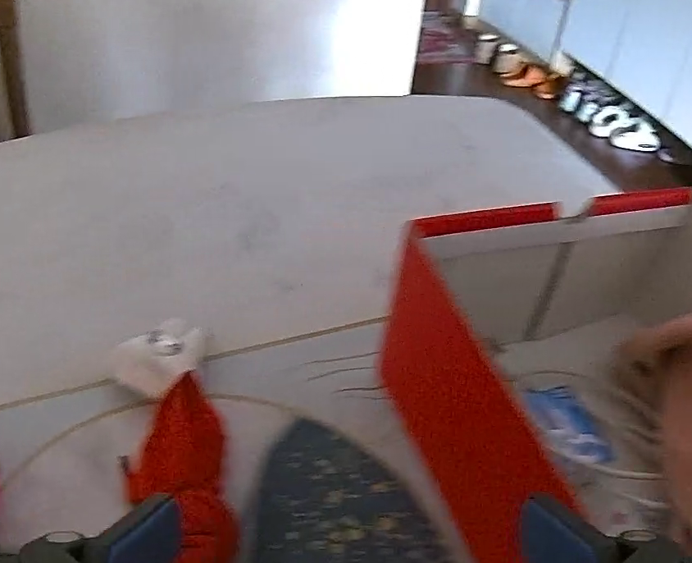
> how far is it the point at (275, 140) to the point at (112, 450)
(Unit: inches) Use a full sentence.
The estimated distance from the point at (112, 450) to the point at (275, 140) is 12.3in.
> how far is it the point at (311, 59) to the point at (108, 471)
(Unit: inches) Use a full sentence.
The estimated distance from the point at (108, 471) to the point at (311, 59) is 45.7in.
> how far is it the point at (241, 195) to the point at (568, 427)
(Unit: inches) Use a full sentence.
The estimated distance from the point at (568, 427) to the point at (241, 195) is 11.4in.
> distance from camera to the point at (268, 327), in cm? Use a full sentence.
The camera is separated from the point at (268, 327) by 36.5cm.
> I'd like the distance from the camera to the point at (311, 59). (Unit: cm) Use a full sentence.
The z-distance from the camera to the point at (311, 59) is 128.8cm.
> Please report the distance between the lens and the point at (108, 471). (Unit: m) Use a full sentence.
The point at (108, 471) has a depth from the camera of 0.283m.
